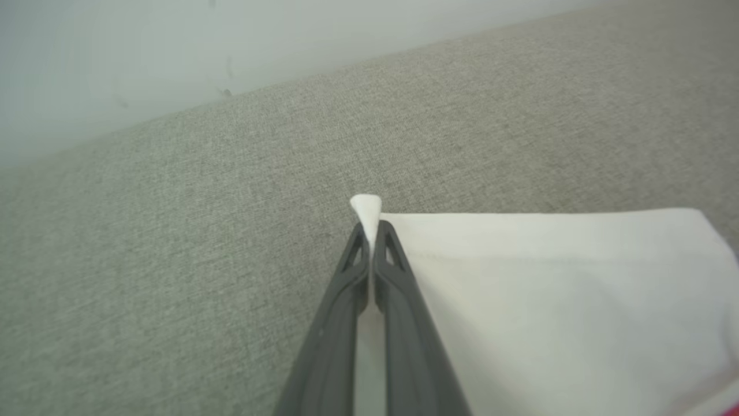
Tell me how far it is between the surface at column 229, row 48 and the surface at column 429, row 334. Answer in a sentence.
Measured point to point, the surface at column 229, row 48 and the surface at column 429, row 334 are 10.3 inches apart.
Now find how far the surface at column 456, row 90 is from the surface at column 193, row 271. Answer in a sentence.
distance from the surface at column 193, row 271 to the surface at column 456, row 90 is roughly 5.4 inches
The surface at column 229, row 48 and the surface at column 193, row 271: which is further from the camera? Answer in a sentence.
Between the surface at column 229, row 48 and the surface at column 193, row 271, the one lying at greater depth is the surface at column 229, row 48.
